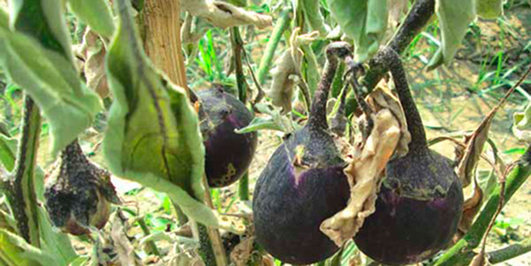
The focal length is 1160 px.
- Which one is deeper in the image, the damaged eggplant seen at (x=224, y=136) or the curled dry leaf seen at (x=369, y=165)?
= damaged eggplant
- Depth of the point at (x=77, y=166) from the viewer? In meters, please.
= 0.803
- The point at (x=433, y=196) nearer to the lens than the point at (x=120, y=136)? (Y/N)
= N
